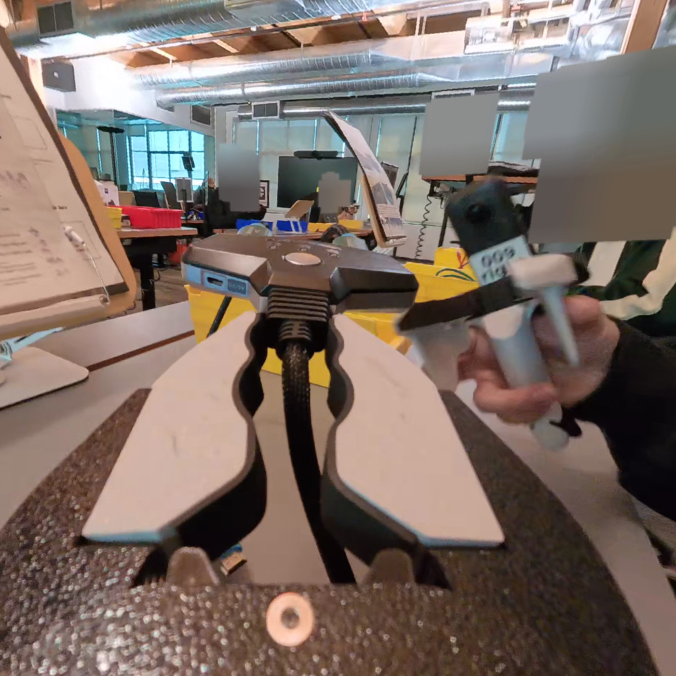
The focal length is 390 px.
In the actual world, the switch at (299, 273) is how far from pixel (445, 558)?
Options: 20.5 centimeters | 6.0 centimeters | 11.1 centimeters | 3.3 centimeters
11.1 centimeters
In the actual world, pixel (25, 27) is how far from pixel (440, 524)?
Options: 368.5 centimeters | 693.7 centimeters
693.7 centimeters
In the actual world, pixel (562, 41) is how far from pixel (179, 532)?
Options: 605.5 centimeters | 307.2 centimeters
605.5 centimeters
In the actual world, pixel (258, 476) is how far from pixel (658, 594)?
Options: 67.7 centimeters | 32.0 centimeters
32.0 centimeters
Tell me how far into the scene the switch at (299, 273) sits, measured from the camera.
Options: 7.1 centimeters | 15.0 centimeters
15.0 centimeters
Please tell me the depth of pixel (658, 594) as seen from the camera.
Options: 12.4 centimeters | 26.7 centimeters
26.7 centimeters
